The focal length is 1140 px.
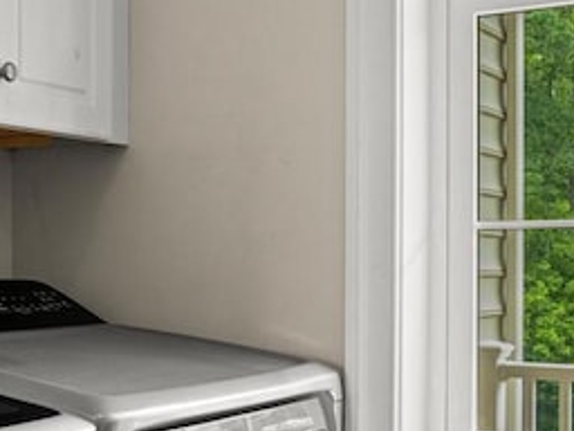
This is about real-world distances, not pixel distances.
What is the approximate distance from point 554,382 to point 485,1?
0.67m

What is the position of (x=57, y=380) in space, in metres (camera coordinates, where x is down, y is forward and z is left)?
(0.22, 1.49, 0.30)

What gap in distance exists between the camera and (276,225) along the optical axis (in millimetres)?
2050

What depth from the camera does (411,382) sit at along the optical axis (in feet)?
6.52

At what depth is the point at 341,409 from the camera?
1967 millimetres

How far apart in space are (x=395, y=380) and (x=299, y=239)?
30cm

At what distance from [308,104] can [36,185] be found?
0.63m

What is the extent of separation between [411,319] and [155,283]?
1.64 feet

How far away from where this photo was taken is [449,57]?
207 centimetres

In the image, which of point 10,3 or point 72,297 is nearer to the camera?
point 10,3

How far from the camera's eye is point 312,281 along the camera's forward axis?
2.01m

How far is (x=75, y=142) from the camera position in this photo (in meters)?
2.26

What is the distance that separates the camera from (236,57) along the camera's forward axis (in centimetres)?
210

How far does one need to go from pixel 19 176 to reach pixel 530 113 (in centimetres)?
102

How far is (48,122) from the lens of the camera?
198cm

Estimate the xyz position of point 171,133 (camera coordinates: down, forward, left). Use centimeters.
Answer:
(-15, 216, 22)

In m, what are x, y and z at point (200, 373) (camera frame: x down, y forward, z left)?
(0.24, 1.70, 0.13)

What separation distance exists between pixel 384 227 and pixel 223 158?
0.34 m

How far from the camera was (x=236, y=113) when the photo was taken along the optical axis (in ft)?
6.87
